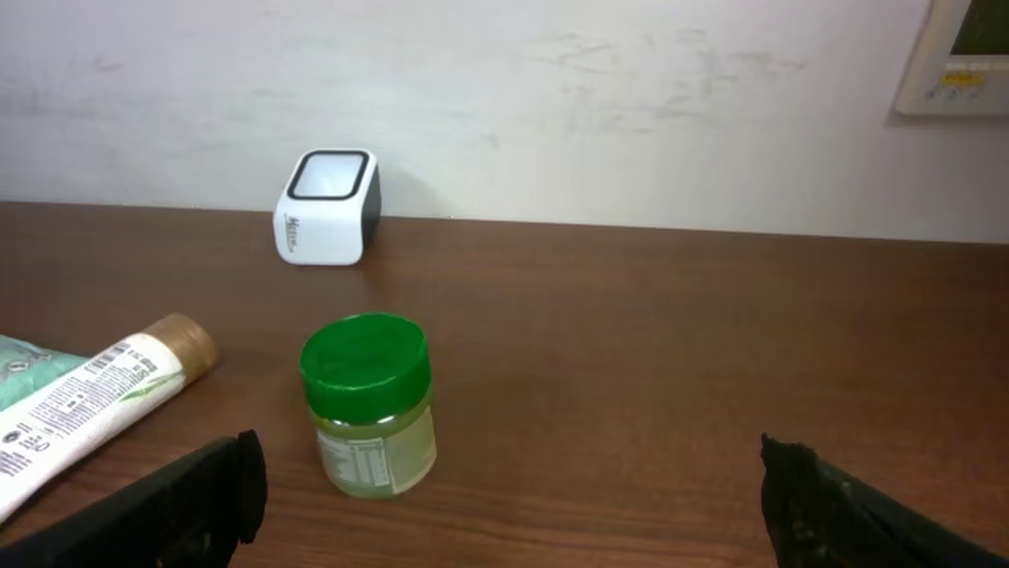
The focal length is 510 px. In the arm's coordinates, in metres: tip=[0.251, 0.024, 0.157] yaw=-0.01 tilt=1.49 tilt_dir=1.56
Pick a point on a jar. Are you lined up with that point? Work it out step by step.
Jar: at (366, 365)
Going straight down, the gripper lands: below the image
Error right in the image ≈ -0.068 m
Error up in the image ≈ 0.138 m
Image right, in the arm's axes = (cos(yaw), sin(yaw)) = (cos(-0.01), sin(-0.01)) = (1.000, -0.010)
Image up, in the arm's axes = (-sin(yaw), cos(yaw)) = (0.010, 1.000)
Move = error right × image right + error up × image up = -0.068 × (1.000, -0.010) + 0.138 × (0.010, 1.000) = (-0.067, 0.139) m
Target = tip + move = (0.251, 0.024) + (-0.067, 0.139) = (0.184, 0.163) m
Length of the move = √((-0.067)² + 0.139²) = 0.154 m
Lined up (within 0.02 m)? 0.154 ≥ 0.02, so no
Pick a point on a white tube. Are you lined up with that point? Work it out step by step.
White tube: at (79, 411)
Going straight down, the gripper lands: below the image
Error right in the image ≈ -0.248 m
Error up in the image ≈ 0.154 m
Image right, in the arm's axes = (cos(yaw), sin(yaw)) = (cos(-0.01), sin(-0.01)) = (1.000, -0.010)
Image up, in the arm's axes = (-sin(yaw), cos(yaw)) = (0.010, 1.000)
Move = error right × image right + error up × image up = -0.248 × (1.000, -0.010) + 0.154 × (0.010, 1.000) = (-0.246, 0.156) m
Target = tip + move = (0.251, 0.024) + (-0.246, 0.156) = (0.005, 0.180) m
Length of the move = √((-0.246)² + 0.156²) = 0.291 m
Lined up (within 0.02 m)? 0.291 ≥ 0.02, so no
